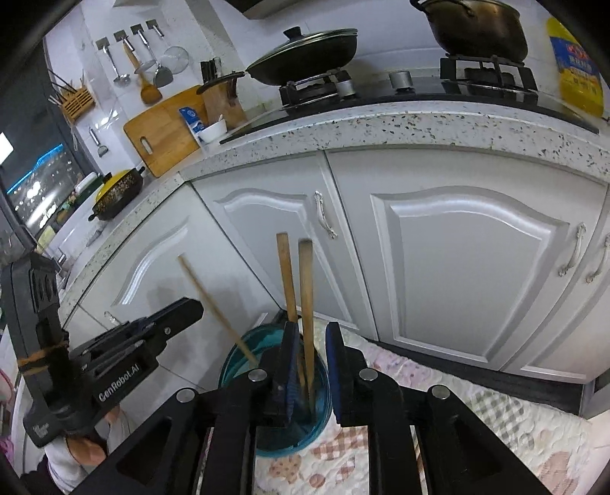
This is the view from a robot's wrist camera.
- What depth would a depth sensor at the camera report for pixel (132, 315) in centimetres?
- ~50.8 cm
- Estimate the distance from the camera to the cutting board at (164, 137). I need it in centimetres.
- ~67.4 cm
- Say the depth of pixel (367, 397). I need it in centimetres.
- ~7.3 cm
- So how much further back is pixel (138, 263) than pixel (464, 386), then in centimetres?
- ~28.6 cm
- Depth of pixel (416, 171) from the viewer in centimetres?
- ~27.1 cm
